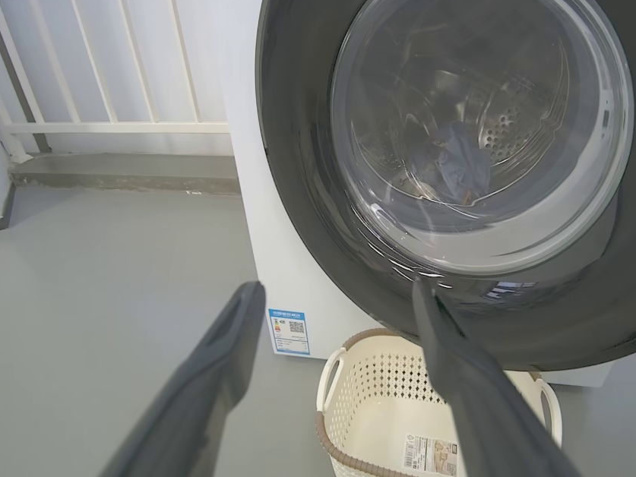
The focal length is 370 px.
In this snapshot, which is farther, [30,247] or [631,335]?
[30,247]

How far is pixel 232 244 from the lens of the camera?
3.635 feet

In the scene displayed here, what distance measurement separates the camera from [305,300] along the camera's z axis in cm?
62.0

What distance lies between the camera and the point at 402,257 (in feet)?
1.554

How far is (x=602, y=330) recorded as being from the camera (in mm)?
287

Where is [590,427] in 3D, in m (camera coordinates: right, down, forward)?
(0.416, 0.292, 0.534)

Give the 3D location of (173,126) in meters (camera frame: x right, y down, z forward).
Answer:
(-0.485, -0.377, 1.267)

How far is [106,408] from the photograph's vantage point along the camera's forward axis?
67.5cm

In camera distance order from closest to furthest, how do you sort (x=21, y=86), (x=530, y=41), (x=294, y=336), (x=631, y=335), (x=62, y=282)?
(x=631, y=335)
(x=530, y=41)
(x=294, y=336)
(x=62, y=282)
(x=21, y=86)

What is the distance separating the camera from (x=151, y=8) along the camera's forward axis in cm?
108.7

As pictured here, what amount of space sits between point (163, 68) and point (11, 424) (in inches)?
39.57

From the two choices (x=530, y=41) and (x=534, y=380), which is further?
(x=534, y=380)

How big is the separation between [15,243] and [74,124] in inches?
18.26

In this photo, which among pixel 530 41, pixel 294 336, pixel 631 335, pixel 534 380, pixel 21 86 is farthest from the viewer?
pixel 21 86

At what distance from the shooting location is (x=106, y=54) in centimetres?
121.2

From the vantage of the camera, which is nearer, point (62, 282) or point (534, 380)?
point (534, 380)

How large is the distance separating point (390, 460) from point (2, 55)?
174.5cm

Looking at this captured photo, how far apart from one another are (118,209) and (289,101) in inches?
45.44

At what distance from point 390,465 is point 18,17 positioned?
168.1 centimetres

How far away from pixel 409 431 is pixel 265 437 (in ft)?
0.738

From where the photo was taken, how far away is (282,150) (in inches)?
18.12

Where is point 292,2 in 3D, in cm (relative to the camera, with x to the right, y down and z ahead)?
(-2.7, -24.2, 37.1)

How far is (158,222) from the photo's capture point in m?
1.252
